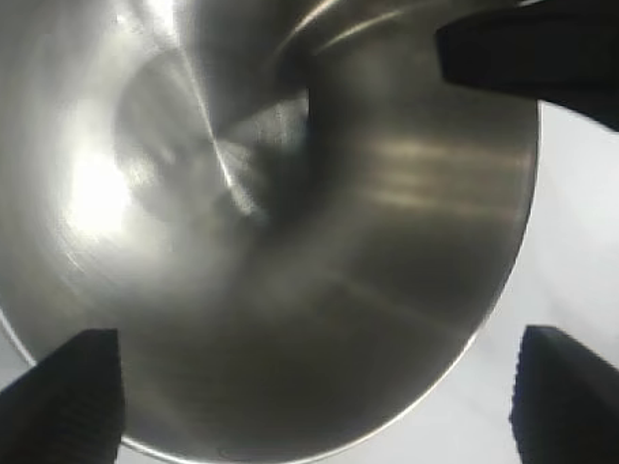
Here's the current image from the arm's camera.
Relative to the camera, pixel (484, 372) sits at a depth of 40 centimetres.
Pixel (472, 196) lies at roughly 27 centimetres from the camera.
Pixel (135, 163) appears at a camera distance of 27 centimetres.
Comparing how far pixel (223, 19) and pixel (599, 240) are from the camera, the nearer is pixel (223, 19).
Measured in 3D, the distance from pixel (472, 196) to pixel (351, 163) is 5 centimetres.
